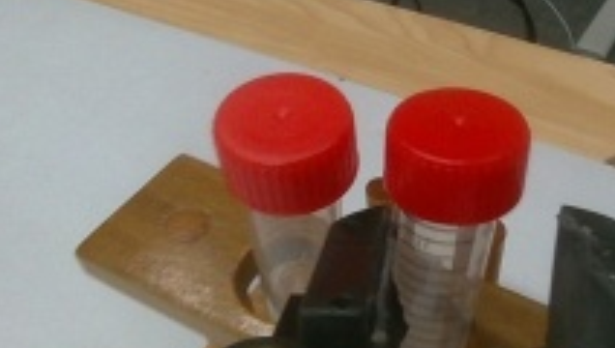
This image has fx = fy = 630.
How far back from the surface at (190, 108) is the surface at (42, 36) along the optical axis?
(A) 3.7 in
(B) 1.5 in
(C) 5.6 in
(D) 2.4 in
-> (D)
In three-dimensional space, how far apart are the surface at (24, 47) and the surface at (10, 303)?
(A) 1.3 in
(B) 2.3 in
(C) 3.9 in
(D) 6.8 in
-> (D)
Length of the straight line joining the surface at (42, 36) and the surface at (236, 120)?
(A) 28.2 in
(B) 12.4 in
(C) 18.7 in
-> (B)
Need depth of the surface at (532, 65) from the camera.
(A) 13.2 in
(B) 24.3 in
(C) 7.2 in
(D) 44.7 in
-> (A)
